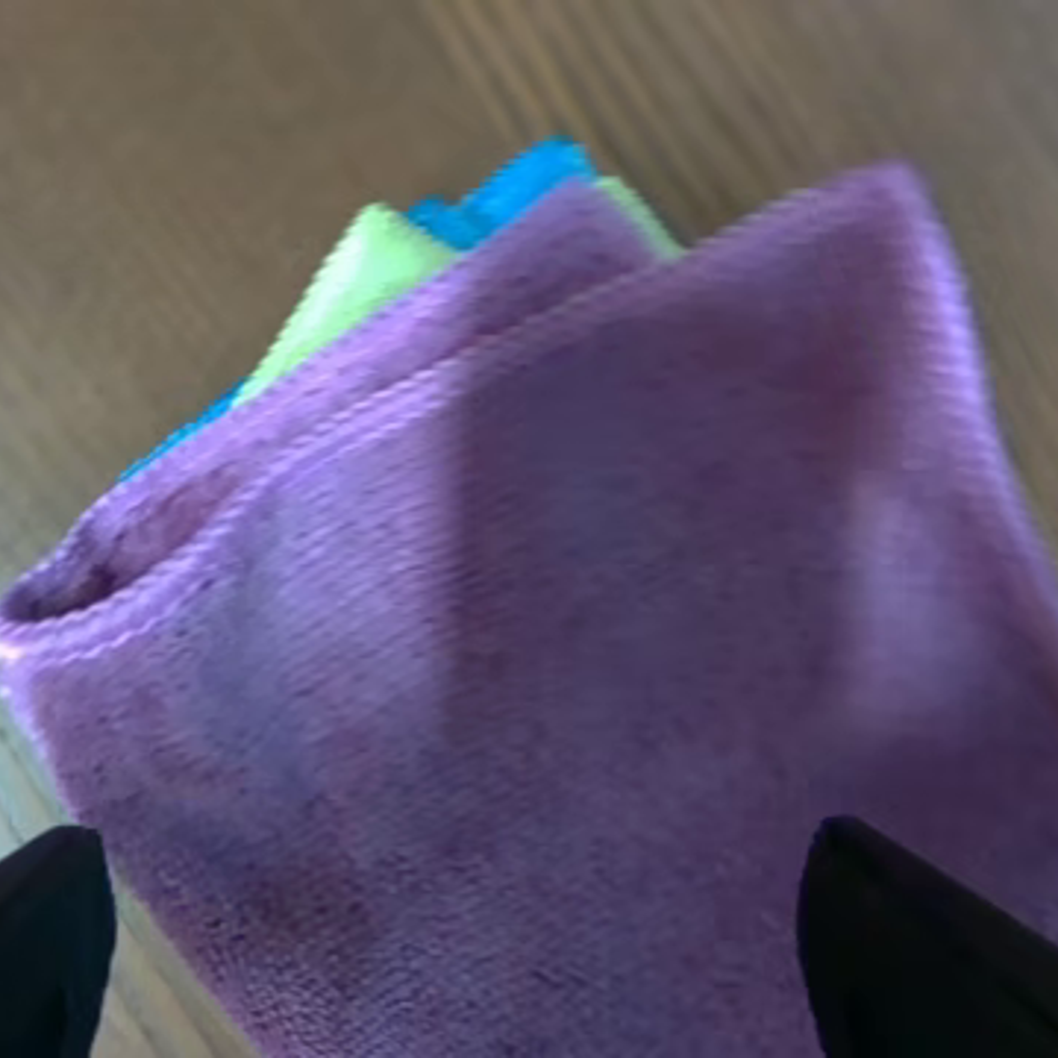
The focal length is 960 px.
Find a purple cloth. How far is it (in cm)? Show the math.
Position in the image: (571, 603)
Endpoints: (149, 903), (1029, 526)
Span in the image = √((1029 − 149)² + (903 − 526)²) = 957 px
True span ≈ 12.5 cm
Distance from the camera = focal length × true span ÷ span in the image = 960 × 12.5 ÷ 957 = 12.5 cm
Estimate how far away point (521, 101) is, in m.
0.23
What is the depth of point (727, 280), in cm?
11.3
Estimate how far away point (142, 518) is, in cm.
11.4
